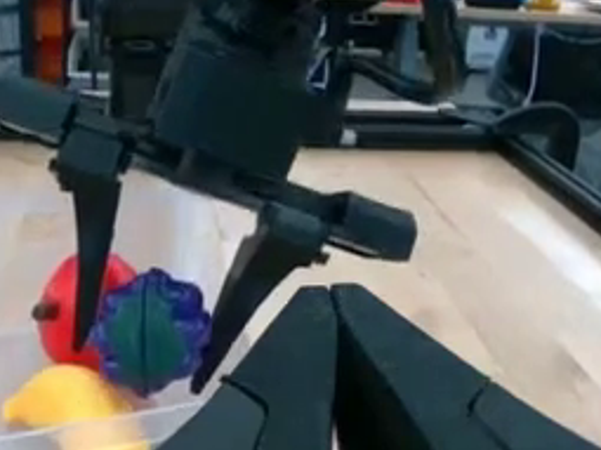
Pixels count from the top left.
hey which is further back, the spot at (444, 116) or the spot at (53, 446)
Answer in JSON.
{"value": "spot at (444, 116)"}
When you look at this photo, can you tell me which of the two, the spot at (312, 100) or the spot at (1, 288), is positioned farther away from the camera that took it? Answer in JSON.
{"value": "spot at (1, 288)"}
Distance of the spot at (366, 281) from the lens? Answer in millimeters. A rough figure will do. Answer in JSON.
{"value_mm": 507}
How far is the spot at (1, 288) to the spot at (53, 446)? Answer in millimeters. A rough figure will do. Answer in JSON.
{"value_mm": 182}
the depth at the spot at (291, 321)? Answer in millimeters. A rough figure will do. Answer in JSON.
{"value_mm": 92}
